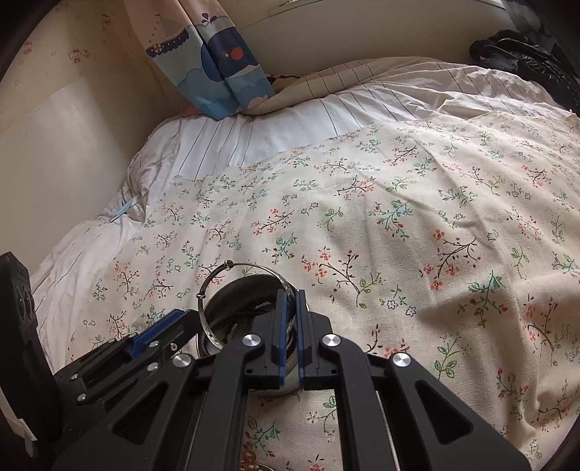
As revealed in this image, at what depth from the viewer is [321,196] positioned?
0.29 meters

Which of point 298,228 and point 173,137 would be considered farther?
point 173,137

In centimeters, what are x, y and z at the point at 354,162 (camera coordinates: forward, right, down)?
(32.6, 9.9, -12.8)

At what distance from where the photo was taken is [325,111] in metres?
0.52

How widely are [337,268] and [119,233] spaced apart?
1.632 feet

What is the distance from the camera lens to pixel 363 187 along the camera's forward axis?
0.844 ft

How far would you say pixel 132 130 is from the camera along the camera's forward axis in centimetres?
69.1

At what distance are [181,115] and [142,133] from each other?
0.23 m

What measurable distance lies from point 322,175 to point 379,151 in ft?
0.36

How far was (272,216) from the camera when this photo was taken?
307mm

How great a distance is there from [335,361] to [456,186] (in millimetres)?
222

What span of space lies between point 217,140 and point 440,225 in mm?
655

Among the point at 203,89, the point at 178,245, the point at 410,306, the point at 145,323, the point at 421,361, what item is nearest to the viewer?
the point at 421,361

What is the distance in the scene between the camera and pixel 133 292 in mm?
309

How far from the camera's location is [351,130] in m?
0.41

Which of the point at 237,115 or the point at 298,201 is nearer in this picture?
the point at 298,201

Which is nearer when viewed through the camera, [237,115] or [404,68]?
[404,68]

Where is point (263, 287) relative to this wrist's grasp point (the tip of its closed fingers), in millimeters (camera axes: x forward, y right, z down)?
(51, -24, 0)

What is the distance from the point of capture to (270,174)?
0.40 m

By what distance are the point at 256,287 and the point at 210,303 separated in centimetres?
4.2

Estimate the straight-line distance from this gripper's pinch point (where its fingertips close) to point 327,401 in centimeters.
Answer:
9.0

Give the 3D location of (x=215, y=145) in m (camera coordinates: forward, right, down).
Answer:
(0.605, -0.230, -0.298)

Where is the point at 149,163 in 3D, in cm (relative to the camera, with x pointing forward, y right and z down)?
(56.9, -45.0, -25.3)

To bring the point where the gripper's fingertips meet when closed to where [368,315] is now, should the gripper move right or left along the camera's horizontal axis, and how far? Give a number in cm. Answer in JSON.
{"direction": "right", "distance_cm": 6.5}

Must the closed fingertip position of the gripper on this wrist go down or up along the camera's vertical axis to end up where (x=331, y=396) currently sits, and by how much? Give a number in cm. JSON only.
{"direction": "down", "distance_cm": 8.2}

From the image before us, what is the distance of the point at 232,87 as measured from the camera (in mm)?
658

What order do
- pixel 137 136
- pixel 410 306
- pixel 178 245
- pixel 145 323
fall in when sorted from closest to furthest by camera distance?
1. pixel 410 306
2. pixel 145 323
3. pixel 178 245
4. pixel 137 136
